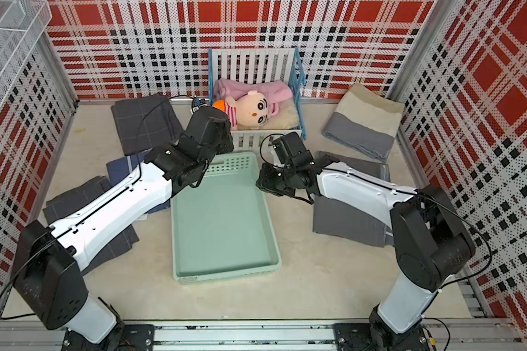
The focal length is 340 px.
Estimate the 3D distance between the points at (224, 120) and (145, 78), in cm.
70.7
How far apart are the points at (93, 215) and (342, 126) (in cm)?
90.2
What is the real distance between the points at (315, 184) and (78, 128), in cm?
85.8
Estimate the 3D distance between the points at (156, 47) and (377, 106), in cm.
79.4
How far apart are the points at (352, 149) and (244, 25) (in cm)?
53.0
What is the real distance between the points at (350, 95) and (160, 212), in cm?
77.1
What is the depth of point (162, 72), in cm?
120.5
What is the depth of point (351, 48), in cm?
113.0
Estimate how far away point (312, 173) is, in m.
0.674
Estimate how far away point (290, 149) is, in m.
0.737
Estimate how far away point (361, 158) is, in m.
1.081
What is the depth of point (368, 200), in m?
0.552
